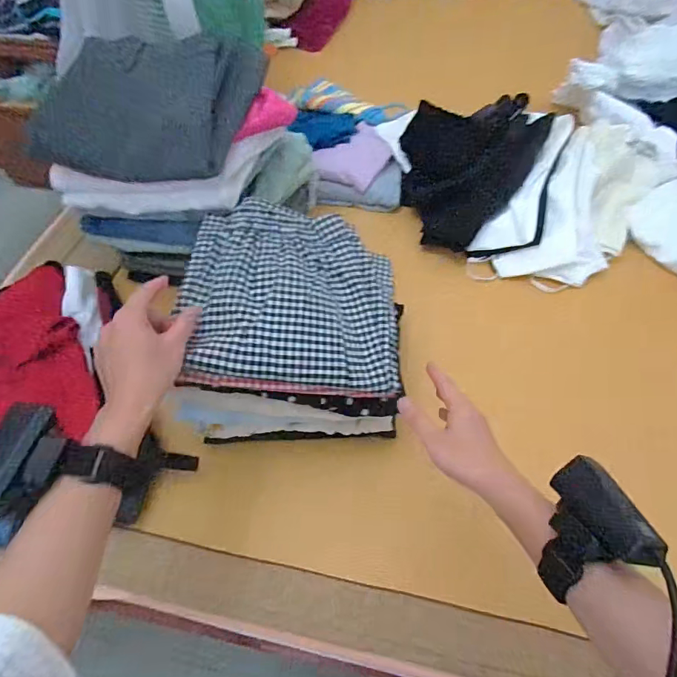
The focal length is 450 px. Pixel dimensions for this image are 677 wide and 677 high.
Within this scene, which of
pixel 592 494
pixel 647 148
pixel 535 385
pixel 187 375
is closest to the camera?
pixel 592 494

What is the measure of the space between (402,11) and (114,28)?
0.792 m

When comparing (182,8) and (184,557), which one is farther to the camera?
(182,8)

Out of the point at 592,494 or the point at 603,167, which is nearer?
the point at 592,494

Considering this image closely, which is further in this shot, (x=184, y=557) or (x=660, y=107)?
(x=660, y=107)

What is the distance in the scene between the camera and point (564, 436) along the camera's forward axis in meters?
0.501

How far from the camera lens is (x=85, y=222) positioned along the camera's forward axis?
663 millimetres

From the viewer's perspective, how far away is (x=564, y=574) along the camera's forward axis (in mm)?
286

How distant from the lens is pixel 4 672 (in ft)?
0.815

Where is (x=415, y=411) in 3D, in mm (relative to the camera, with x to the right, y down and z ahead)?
(75, 71, 425)

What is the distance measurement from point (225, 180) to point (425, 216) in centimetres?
36.0

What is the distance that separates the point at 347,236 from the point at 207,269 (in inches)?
6.62

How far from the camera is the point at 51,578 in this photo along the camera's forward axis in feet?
0.988

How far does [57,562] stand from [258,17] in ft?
3.039

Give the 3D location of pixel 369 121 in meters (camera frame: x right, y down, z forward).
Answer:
(0.067, -0.450, 0.931)

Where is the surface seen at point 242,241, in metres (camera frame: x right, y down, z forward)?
(-0.105, -0.107, 0.507)

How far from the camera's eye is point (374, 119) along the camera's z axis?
93.4cm

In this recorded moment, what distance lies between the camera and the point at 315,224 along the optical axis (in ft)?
1.784

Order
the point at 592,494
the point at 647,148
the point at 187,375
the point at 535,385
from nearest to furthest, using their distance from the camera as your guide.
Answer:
the point at 592,494
the point at 187,375
the point at 535,385
the point at 647,148

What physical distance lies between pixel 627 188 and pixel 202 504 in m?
0.822

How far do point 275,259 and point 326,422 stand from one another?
8.13 inches

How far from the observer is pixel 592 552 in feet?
0.890

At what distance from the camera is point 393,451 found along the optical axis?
58.8 centimetres
